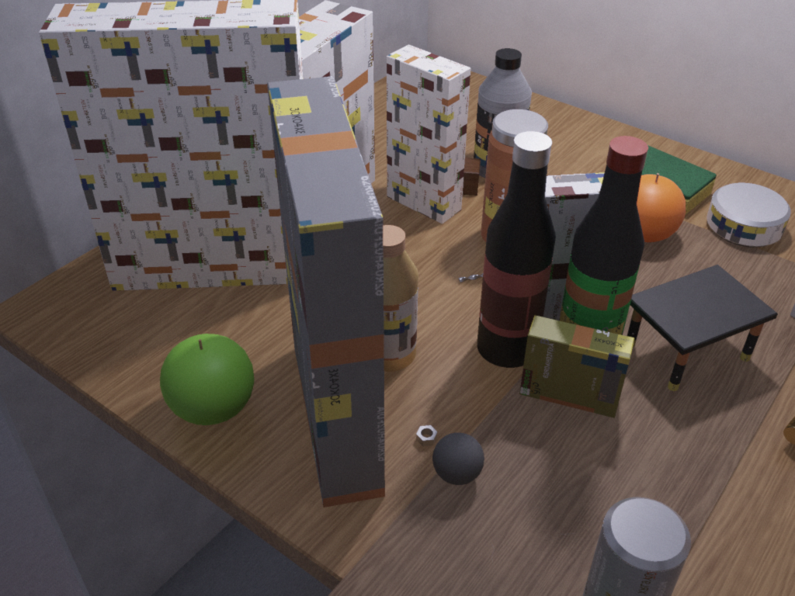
distance from camera to the bottle located at <517, 256> = 733 millimetres
nearest to cam (the can located at <748, 214>|the ball located at <458, 459>) = the ball
farther from camera (the nut located at <426, 431> vs pixel <324, 165>) = the nut located at <426, 431>
